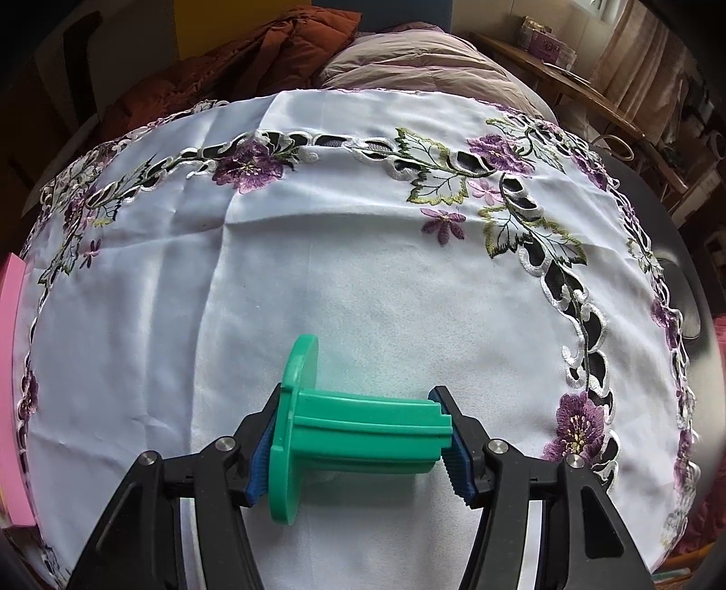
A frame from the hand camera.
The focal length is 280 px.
The vector from the surface at (267, 222) to the surface at (477, 239) has a length of 127 mm.
In the real scene, the surface at (255, 278) and the surface at (523, 261) are separated by 160 mm, point to point.
Of the surface at (523, 261) and the surface at (253, 420), the more distant from the viewpoint is the surface at (523, 261).
